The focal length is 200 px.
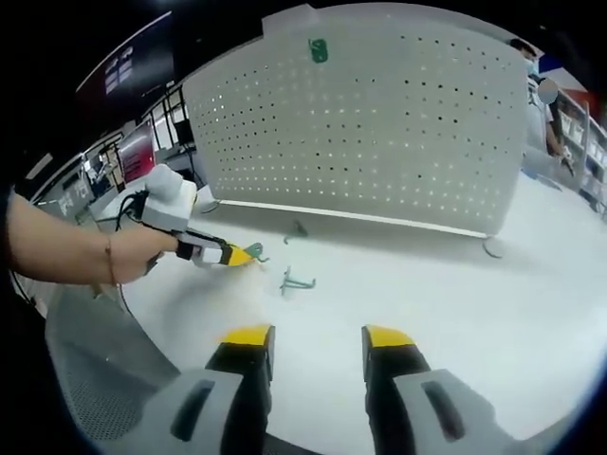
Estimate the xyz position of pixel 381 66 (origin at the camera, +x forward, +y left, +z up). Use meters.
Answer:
(0.206, -0.096, 0.242)

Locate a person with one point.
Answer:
(548, 114)

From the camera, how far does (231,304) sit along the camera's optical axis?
25.6 cm

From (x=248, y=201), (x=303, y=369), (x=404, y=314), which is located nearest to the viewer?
(x=303, y=369)

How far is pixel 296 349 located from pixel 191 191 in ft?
0.752

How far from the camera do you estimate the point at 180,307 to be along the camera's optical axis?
0.251 metres

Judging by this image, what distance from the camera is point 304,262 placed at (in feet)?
1.024

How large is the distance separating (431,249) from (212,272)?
14.74 inches

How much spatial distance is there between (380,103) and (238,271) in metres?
0.349

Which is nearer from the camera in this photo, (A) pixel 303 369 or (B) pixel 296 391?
(B) pixel 296 391

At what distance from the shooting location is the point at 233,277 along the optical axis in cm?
29.9

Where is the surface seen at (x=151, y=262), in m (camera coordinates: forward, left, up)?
(0.196, 0.216, -0.039)

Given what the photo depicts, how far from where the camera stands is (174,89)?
3.272m

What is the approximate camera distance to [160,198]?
0.590 feet

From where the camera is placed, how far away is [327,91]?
0.261 m

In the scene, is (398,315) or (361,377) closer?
(361,377)

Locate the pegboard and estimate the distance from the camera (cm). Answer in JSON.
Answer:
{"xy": [379, 133], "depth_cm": 27.6}

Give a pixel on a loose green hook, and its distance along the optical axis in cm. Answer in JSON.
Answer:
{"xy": [296, 283], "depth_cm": 27.8}

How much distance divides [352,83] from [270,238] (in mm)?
304

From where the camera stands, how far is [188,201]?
0.209 metres
